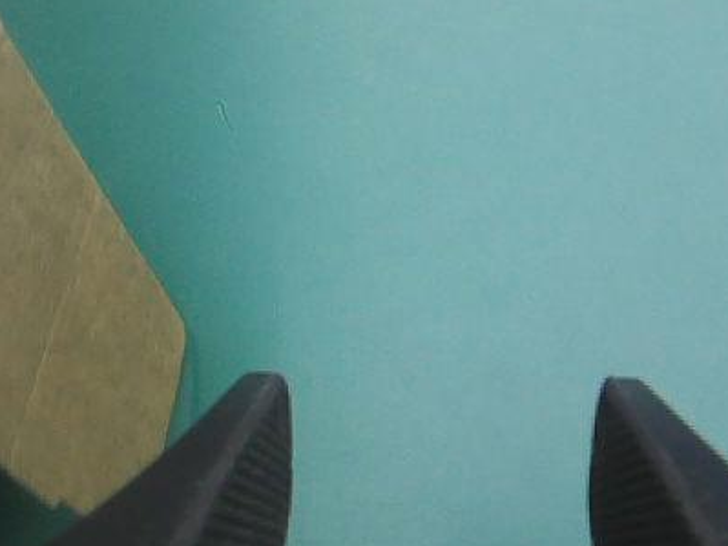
Question: What's the range from the camera to point (291, 167) in mm? No need to be exact. Write numbers in words.
Answer: Four hundred twenty-seven millimetres.

Question: How far from the camera would you say point (168, 218) is in mm? No need to be exact. Write numbers in words.
Answer: Four hundred twenty-eight millimetres.

Question: If I'm looking through this camera, how far away is point (677, 260) in mm? No need to be exact. Write numbers in words.
Answer: Three hundred eighty-one millimetres.

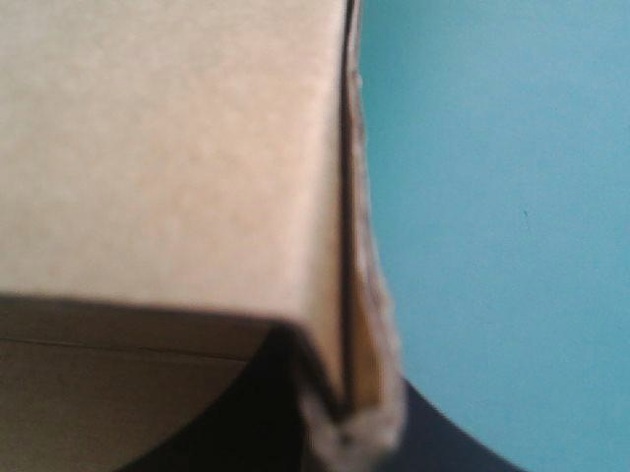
Question: What's the range from the camera to point (448, 442) in mm? No need to be exact. Write numbers in words.
Answer: Sixty-seven millimetres.

Question: How far from the camera would you say point (466, 325) is in mm? No need to be exact. Write numbers in words.
Answer: Two hundred twenty-three millimetres.

Question: If I'm looking through this camera, how far away is point (515, 67) in mm? No need to be exact. Write numbers in words.
Answer: Two hundred ninety-six millimetres.

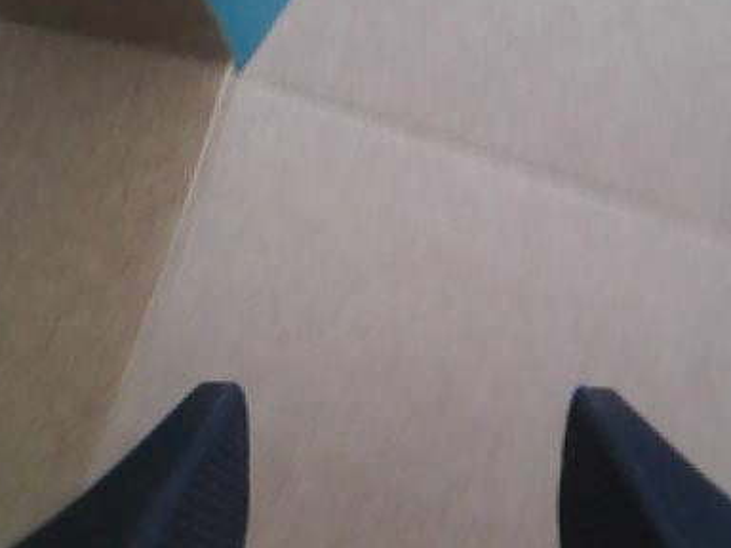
Question: What's the range from the camera to point (227, 516) in mm? No need to be exact. Write numbers in words.
Answer: One hundred twelve millimetres.

Question: How far from the camera would you say point (14, 533) is in mm? No need to be exact. Write numbers in words.
Answer: Three hundred twenty-two millimetres.

Question: If I'm looking through this camera, how far away is point (526, 453) in mm? No need to be exact. Write numbers in words.
Answer: Three hundred millimetres.

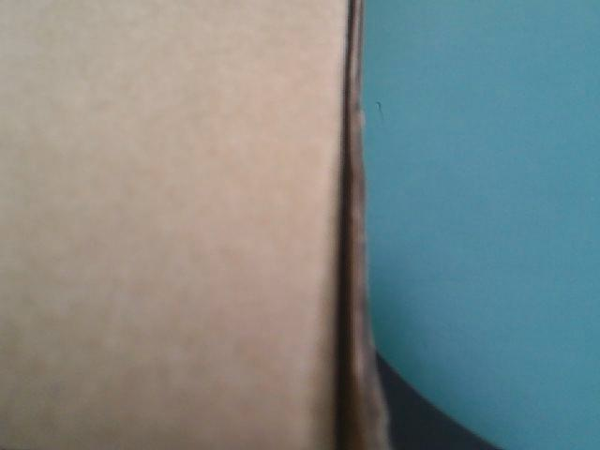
Question: What's the range from the camera to point (495, 403) in mm? No need to be exact. Write numbers in words.
Answer: One hundred ninety-three millimetres.

Question: How far from the camera would you say point (495, 206) is in mm? No need to be exact. Write numbers in words.
Answer: Two hundred twenty millimetres.

Question: If I'm looking through this camera, how far away is point (378, 54) in mm? No need to be exact. Write numbers in words.
Answer: Two hundred sixty-five millimetres.

